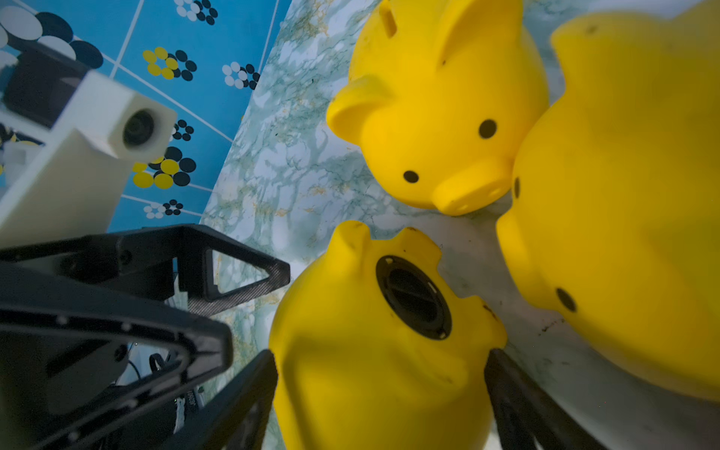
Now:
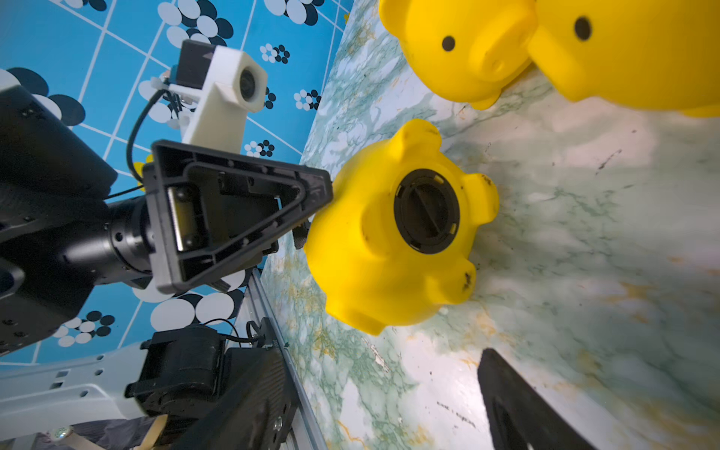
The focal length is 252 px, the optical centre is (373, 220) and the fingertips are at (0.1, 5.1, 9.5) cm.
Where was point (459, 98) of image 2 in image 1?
[415, 205]
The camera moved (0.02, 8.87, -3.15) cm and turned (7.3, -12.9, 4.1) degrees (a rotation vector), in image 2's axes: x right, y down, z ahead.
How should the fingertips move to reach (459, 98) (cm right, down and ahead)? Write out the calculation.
In image 1: (415, 205)
Lens distortion: small
With the camera's turn undone = (415, 205) rotated by (-7.3, 12.9, -4.1) degrees = (477, 232)
Disparity in y = 232 − 98 = 134 px
Pixels from centre = 232 − 220 = 12 px
Depth = (focal length × move down − pixels from centre × move ahead) ÷ disparity = (252 × 8.87 − 12 × (-3.15)) ÷ 134 = (2235.24 − (-37.8)) ÷ 134 = 2273.04 ÷ 134 = 17.0 cm
Right of the camera ≈ 5.8 cm
Down from the camera ≈ -7.7 cm
Offset = (right, down, depth) − fingertips = (5.8, -7.7, 17.0) − (0.1, 5.1, 9.5) = (5.7, -12.8, 7.5) cm
If I closed now, would that point be between the fingertips? no
